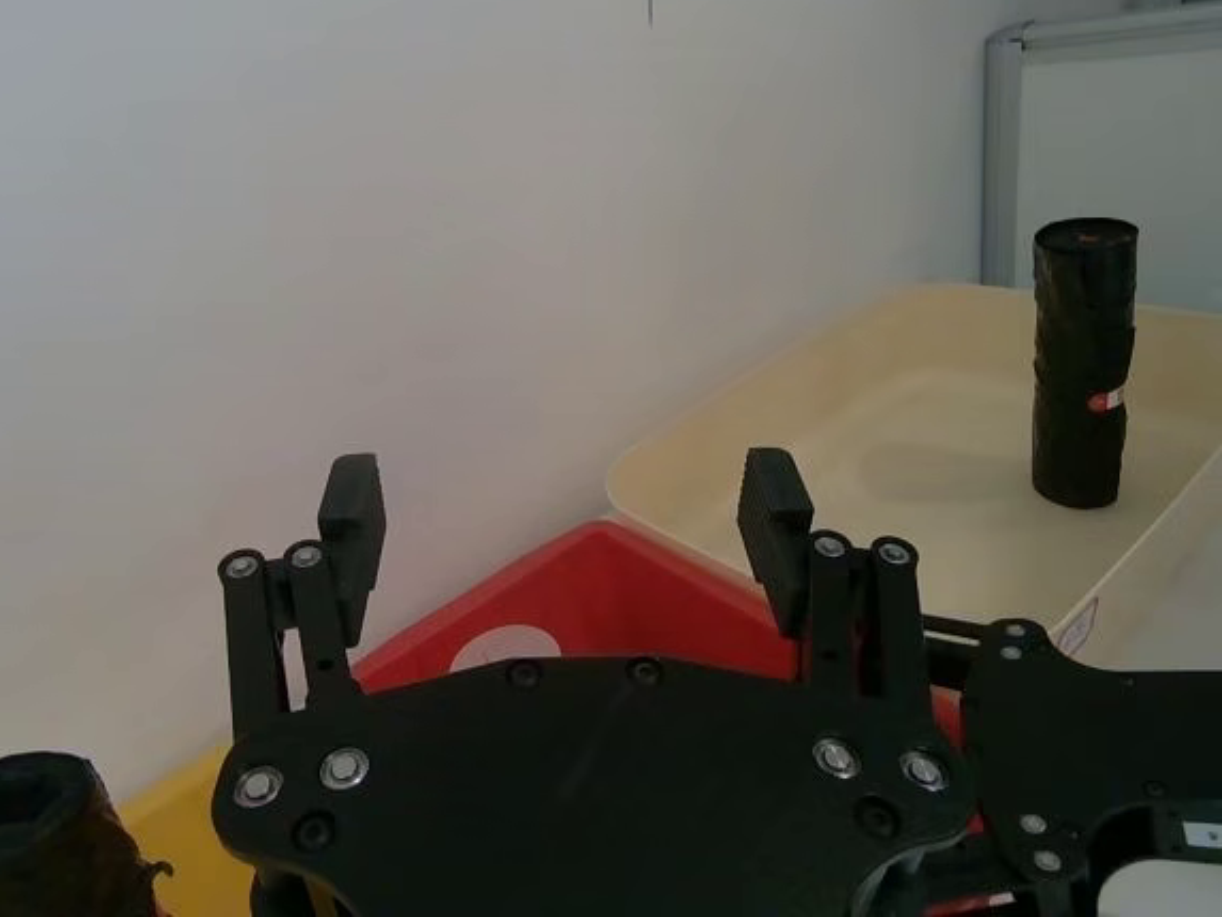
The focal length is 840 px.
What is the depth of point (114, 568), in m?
0.40
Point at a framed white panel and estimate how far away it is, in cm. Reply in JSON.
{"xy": [1116, 129], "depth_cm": 68.9}
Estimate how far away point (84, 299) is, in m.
0.35
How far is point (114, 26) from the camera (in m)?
0.33
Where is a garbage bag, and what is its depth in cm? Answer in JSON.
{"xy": [1086, 365], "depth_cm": 42.9}
